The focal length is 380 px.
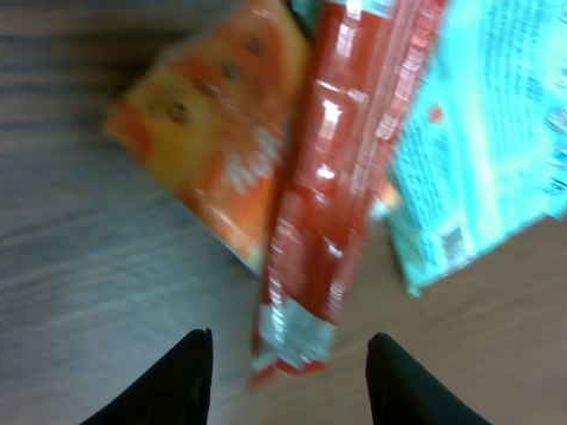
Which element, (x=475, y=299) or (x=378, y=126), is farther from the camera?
(x=475, y=299)

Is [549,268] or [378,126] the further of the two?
[549,268]

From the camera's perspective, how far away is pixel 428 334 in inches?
7.81

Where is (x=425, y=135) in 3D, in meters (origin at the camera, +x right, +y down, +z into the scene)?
(0.044, -0.024, 0.117)

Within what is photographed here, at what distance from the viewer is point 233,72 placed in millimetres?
92

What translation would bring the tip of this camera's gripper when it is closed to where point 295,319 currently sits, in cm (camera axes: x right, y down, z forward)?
(0.2, -0.1, 2.4)

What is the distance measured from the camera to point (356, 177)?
0.331ft

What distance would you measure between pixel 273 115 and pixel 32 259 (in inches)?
3.58

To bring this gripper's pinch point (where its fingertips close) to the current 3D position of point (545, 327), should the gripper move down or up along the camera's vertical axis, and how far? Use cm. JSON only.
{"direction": "down", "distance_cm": 3.6}

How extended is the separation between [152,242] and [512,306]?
19.4 cm

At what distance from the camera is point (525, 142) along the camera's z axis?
0.416ft

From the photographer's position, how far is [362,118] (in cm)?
9.5

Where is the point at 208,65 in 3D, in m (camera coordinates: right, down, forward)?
(-0.018, -0.035, 0.091)

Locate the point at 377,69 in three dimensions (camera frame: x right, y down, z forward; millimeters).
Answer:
(23, -34, 91)

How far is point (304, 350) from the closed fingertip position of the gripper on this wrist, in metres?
0.031

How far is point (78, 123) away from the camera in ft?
0.362

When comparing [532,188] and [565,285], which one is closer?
[532,188]

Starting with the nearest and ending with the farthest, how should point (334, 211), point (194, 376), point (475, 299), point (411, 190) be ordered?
point (194, 376)
point (334, 211)
point (411, 190)
point (475, 299)

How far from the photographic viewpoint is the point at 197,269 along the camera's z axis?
0.468ft

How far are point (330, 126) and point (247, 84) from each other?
2.3 centimetres

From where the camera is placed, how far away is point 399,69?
0.302ft

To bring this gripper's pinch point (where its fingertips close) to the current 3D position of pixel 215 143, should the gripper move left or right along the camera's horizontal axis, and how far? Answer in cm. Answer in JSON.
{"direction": "left", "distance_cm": 1.9}

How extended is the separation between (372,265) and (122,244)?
3.96 inches

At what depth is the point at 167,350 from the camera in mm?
154

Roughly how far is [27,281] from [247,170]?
84mm

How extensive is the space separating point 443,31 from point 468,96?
23 mm

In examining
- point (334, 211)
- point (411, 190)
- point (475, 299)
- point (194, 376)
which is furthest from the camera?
point (475, 299)
